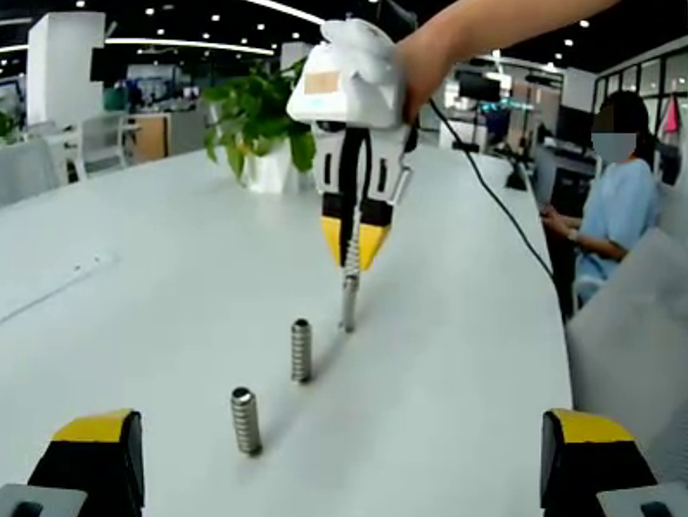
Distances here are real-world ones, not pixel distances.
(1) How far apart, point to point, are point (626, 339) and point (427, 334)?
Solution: 211 mm
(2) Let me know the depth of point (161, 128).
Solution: 4174 mm
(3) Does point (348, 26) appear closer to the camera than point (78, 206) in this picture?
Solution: yes
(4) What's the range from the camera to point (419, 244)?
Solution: 570 mm
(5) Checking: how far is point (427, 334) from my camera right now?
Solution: 359 mm
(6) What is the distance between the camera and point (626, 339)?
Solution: 277 mm
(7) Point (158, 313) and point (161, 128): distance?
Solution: 4742 mm
